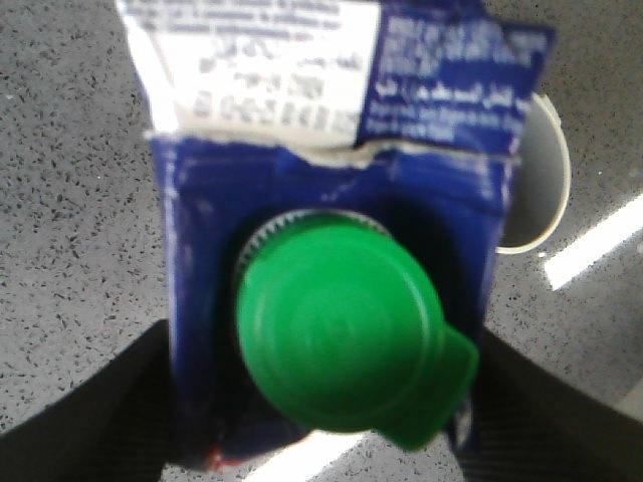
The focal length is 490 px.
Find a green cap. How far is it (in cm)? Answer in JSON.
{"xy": [349, 345], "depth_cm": 7.2}
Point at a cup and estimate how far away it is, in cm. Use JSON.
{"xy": [541, 190], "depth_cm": 25.1}
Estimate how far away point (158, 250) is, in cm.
25.9
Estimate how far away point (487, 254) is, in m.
0.089
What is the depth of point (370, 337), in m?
0.072
